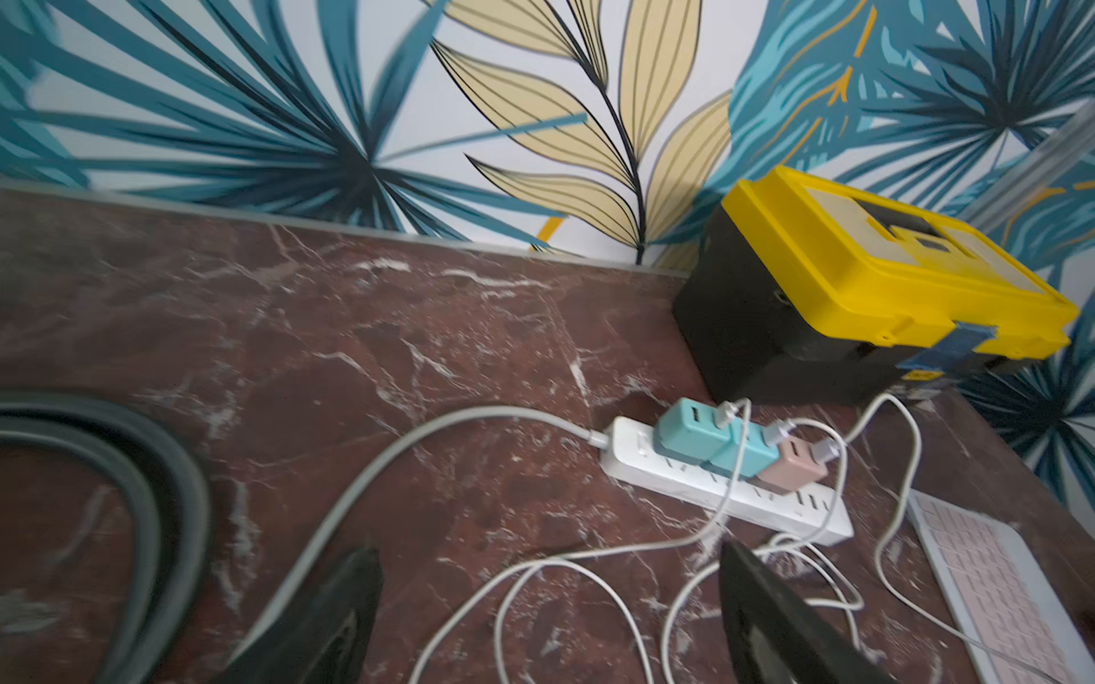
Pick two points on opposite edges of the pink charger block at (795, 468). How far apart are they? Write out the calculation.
Physical size ≈ 4.5 cm
Endpoints: (777, 492), (810, 449)
Apparent size = √((810 - 777)² + (492 - 449)²) = 54 px
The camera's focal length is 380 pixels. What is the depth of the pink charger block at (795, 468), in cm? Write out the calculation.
Depth = focal length × physical size / apparent size = 380 × 4.5 / 54 = 31.7 cm
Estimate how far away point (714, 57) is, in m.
0.383
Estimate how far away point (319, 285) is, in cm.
34.2
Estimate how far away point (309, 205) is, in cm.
40.1
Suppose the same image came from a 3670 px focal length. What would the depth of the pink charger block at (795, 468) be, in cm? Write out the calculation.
Depth = focal length × physical size / apparent size = 3670 × 4.5 / 54 = 305.8 cm
